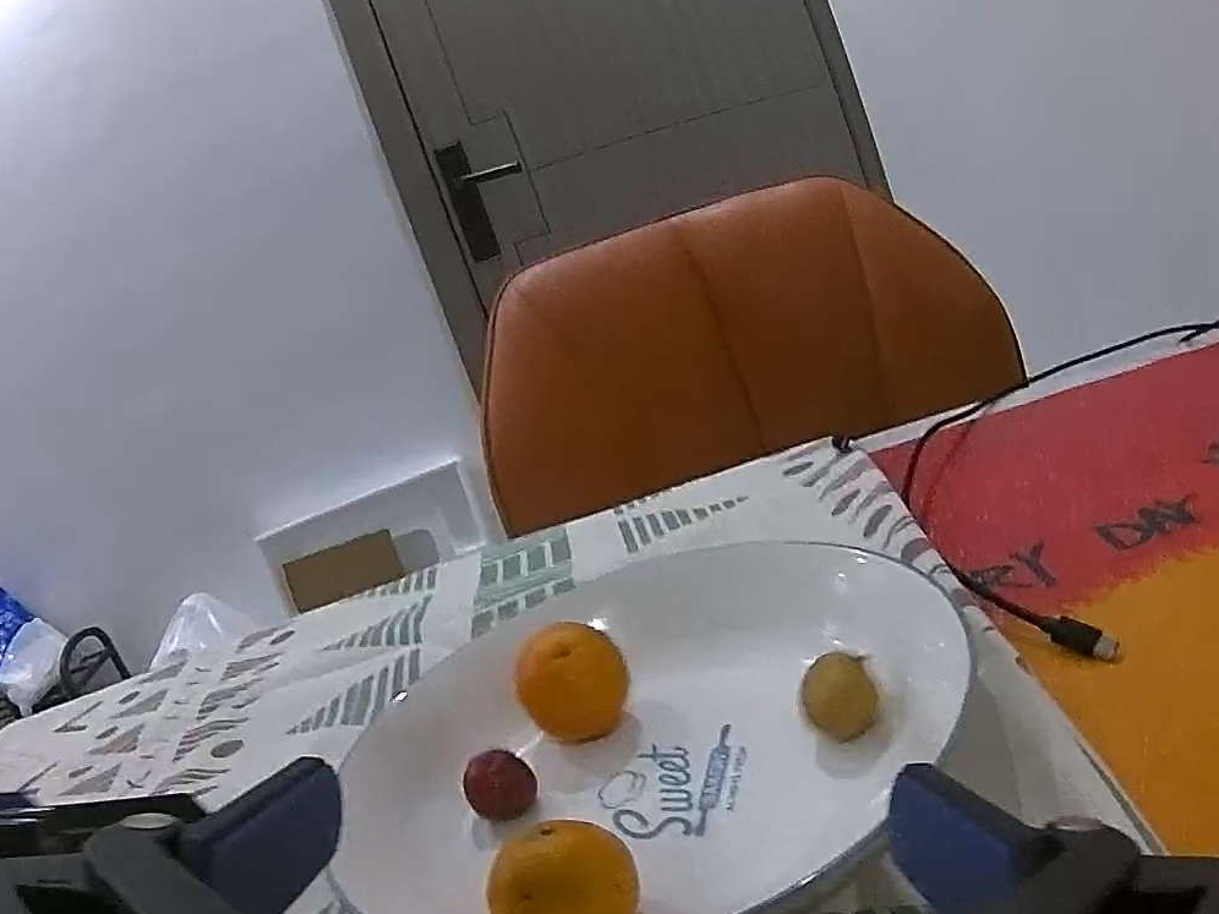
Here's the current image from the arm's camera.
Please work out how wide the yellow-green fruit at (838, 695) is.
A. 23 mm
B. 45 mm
A
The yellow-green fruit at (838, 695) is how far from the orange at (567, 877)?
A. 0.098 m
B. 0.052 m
A
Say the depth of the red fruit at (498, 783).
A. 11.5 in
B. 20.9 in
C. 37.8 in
A
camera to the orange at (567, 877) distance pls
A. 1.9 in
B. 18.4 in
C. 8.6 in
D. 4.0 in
C
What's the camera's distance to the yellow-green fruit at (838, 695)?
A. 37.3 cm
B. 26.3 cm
B
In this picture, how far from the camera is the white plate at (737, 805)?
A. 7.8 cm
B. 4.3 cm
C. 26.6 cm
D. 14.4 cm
C
